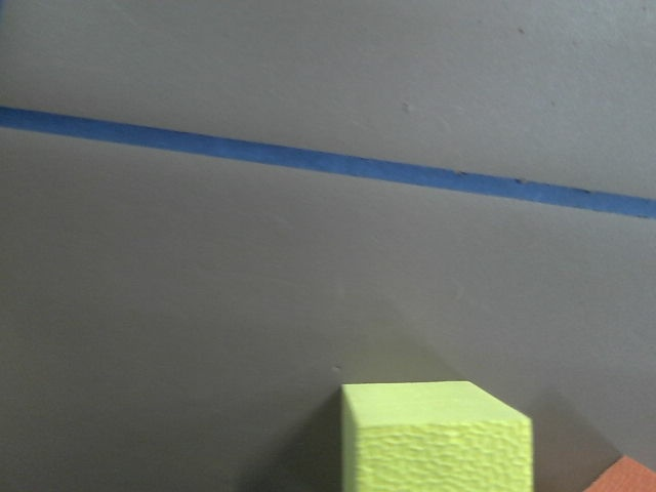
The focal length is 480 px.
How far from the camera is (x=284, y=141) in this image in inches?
8.96

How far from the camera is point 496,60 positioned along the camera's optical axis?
0.775 ft

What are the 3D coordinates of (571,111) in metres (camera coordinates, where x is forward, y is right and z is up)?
(0.237, 0.121, 0.068)

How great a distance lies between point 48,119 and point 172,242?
0.269ft

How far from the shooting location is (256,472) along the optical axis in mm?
216

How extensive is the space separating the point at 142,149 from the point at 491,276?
0.176m

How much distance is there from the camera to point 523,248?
231mm

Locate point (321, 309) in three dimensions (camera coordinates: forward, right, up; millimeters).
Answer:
(223, -3, -28)

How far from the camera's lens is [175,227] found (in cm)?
22.2

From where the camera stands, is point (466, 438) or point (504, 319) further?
point (504, 319)

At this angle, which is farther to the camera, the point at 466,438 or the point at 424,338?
the point at 424,338

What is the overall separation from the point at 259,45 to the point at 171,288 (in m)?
0.123

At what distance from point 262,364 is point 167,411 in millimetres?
47

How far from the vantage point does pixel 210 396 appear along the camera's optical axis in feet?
0.713

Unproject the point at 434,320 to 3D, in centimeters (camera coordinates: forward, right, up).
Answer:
(22.6, 5.0, -3.4)

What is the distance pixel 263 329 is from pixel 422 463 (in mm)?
95

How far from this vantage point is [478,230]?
0.230 meters

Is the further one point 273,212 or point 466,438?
point 273,212

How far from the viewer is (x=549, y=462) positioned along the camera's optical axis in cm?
22.4

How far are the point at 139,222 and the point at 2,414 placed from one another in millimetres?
104

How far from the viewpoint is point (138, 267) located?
0.220 meters
